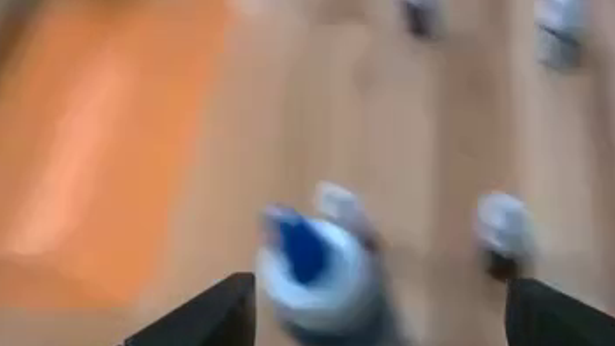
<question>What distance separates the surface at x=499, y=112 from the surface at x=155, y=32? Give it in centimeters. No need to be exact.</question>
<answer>24 cm</answer>
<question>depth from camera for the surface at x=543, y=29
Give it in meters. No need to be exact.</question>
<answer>0.28 m</answer>
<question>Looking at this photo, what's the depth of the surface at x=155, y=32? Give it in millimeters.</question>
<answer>397 mm</answer>
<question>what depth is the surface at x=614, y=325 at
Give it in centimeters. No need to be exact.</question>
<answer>8 cm</answer>
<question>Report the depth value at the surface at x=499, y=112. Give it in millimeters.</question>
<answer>280 mm</answer>
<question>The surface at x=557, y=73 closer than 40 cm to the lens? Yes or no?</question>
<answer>Yes</answer>
